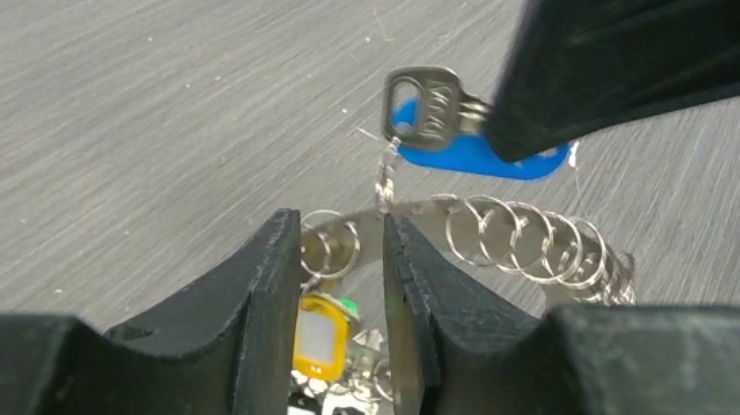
- Tell me how far the end effector's fingertips are from the blue tag. Tell me briefly.
- The fingertips are 4.0cm from the blue tag.
- Exercise: find the lateral displacement from the fingertips to the blue-tagged key. Tell me briefly.
- Close to 2.5cm right.
- How far does the hand have to reach forward to get level with the blue-tagged key? Tell me briefly.
- That'd be 2.5cm.
